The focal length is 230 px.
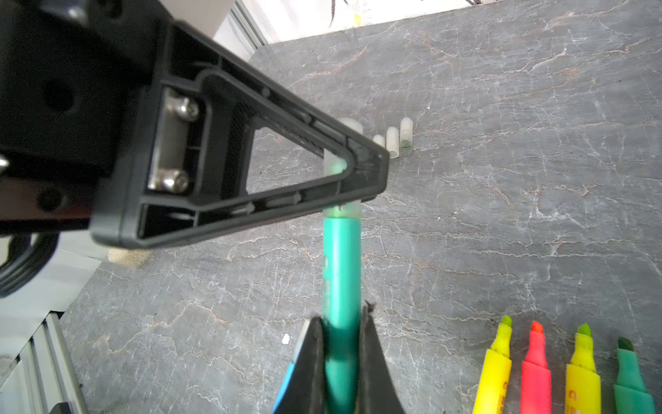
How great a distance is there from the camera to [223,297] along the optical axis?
0.297 metres

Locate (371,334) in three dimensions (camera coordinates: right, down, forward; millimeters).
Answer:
(11, 45, 83)

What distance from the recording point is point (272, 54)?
1.883 feet

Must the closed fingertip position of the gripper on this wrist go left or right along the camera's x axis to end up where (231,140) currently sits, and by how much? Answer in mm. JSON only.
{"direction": "left", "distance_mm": 41}

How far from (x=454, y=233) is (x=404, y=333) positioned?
0.096 meters

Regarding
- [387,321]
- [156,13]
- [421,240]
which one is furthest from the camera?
[421,240]

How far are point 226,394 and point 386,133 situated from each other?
32.3 centimetres

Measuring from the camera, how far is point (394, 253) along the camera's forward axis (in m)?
0.235

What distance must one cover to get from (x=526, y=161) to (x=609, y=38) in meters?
0.166

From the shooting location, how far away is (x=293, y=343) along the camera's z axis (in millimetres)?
235

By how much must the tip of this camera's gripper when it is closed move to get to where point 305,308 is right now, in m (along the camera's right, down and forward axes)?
(-0.035, 0.059, 0.153)

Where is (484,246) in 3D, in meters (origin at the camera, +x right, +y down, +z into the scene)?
(0.128, 0.040, 0.206)

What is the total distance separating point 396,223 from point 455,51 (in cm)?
25.4

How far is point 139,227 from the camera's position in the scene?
0.223ft

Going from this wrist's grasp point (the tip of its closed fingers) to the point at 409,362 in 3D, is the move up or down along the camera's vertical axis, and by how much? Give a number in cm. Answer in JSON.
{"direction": "down", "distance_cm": 7.5}

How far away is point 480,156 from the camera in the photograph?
0.805 feet

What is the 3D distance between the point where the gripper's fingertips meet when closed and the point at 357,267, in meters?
0.028

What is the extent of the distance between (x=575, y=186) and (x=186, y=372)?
1.418 feet

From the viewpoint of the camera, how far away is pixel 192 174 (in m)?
0.080

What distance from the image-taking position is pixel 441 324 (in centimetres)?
19.4

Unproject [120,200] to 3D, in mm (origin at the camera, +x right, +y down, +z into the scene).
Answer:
(-65, 1, 69)

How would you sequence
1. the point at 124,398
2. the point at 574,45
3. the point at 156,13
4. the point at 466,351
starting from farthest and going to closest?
the point at 124,398 → the point at 574,45 → the point at 466,351 → the point at 156,13

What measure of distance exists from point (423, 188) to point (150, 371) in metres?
0.391

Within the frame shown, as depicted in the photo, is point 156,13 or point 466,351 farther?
point 466,351

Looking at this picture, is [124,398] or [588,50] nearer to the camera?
[588,50]

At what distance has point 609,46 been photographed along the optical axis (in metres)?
0.243
